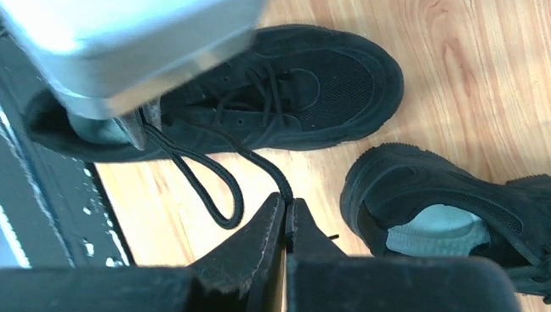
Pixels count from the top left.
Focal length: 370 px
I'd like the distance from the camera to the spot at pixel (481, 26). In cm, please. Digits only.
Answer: 28.7
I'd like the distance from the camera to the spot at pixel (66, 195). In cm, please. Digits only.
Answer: 40.4
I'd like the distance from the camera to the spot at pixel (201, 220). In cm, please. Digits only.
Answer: 37.7
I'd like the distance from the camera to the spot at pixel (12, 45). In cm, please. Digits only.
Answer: 37.8
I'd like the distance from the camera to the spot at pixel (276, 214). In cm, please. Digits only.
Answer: 11.7
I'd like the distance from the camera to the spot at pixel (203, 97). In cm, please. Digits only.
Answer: 24.8
